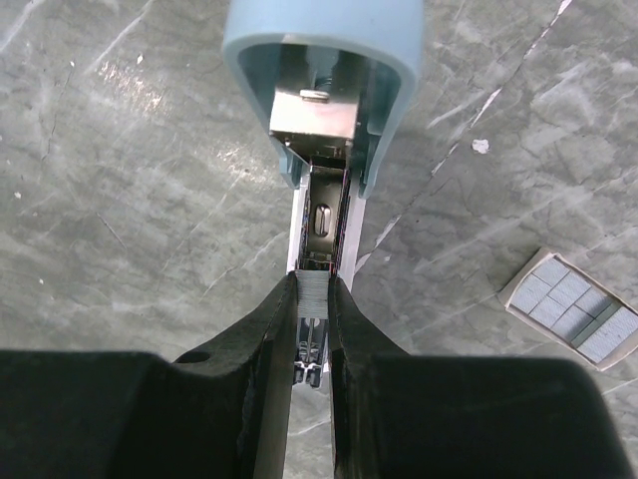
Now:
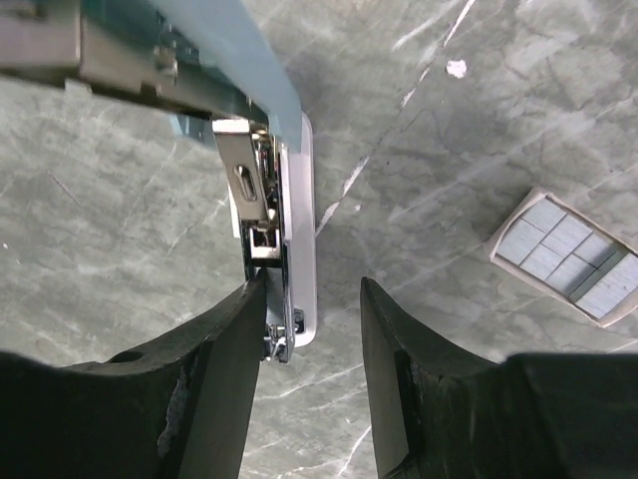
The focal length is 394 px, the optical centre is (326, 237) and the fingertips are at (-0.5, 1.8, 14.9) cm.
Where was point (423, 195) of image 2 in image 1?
[446, 249]
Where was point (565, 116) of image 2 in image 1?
[569, 189]
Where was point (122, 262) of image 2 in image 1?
[157, 301]
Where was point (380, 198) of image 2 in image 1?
[408, 250]
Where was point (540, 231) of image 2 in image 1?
[547, 284]
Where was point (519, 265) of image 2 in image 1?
[529, 314]
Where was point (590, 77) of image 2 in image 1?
[589, 159]
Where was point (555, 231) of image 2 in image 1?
[560, 285]
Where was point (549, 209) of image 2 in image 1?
[556, 266]
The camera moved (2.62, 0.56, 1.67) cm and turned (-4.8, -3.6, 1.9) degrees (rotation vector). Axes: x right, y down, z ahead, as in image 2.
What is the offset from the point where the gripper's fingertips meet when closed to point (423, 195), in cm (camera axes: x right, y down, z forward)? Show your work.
In image 1: (446, 249)
Lens distortion: small
Without the rotation = (446, 249) rotated by (4.8, 3.6, -1.9) degrees = (474, 211)
Disparity in x = 474 − 423 = 51 px
Pixels from centre = 474 − 326 = 148 px
Depth = (focal length × move right − pixels from centre × move ahead) ÷ disparity = (394 × 2.62 − 148 × 1.67) ÷ 51 = (1032.28 − 247.16) ÷ 51 = 785.12 ÷ 51 = 15.4 cm
Right of the camera = (x − centre x) × depth ÷ focal length = (423 − 326) × 15.4 ÷ 394 = 3.8 cm
Down from the camera = (y − centre y) × depth ÷ focal length = (195 − 237) × 15.4 ÷ 394 = -1.6 cm
Offset = (right, down, depth) − fingertips = (3.8, -1.6, 15.4) − (-0.5, 1.8, 14.9) = (4.3, -3.4, 0.5) cm
Would closing now pinch that exact spot? no
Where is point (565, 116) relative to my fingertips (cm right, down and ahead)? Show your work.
In image 1: (569, 189)
Lens distortion: small
Without the rotation = (569, 189) rotated by (4.8, 3.6, -1.9) degrees = (606, 143)
Disparity in x = 606 − 565 = 41 px
Pixels from centre = 606 − 326 = 280 px
Depth = (focal length × move right − pixels from centre × move ahead) ÷ disparity = (394 × 2.62 − 280 × 1.67) ÷ 41 = (1032.28 − 467.6) ÷ 41 = 564.68 ÷ 41 = 13.8 cm
Right of the camera = (x − centre x) × depth ÷ focal length = (565 − 326) × 13.8 ÷ 394 = 8.4 cm
Down from the camera = (y − centre y) × depth ÷ focal length = (116 − 237) × 13.8 ÷ 394 = -4.2 cm
Offset = (right, down, depth) − fingertips = (8.4, -4.2, 13.8) − (-0.5, 1.8, 14.9) = (8.9, -6.0, -1.1) cm
Would closing now pinch that exact spot? no
